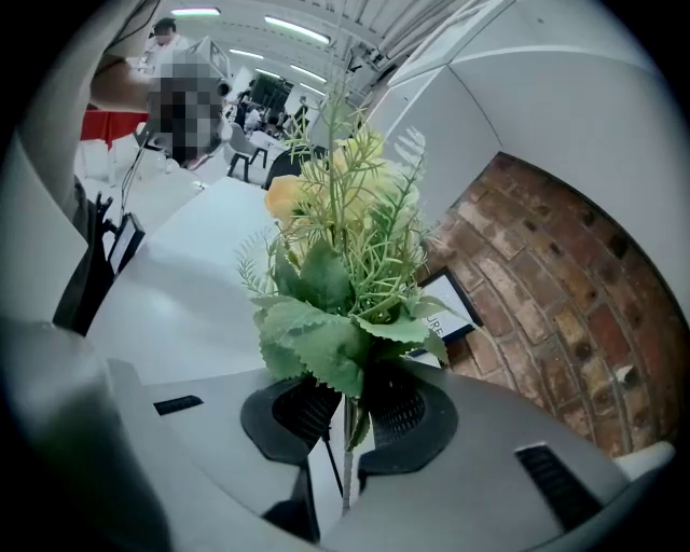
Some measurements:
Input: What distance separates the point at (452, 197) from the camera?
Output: 0.330 m
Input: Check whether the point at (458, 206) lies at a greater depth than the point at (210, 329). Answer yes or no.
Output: yes
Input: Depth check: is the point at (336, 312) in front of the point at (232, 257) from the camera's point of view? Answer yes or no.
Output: yes
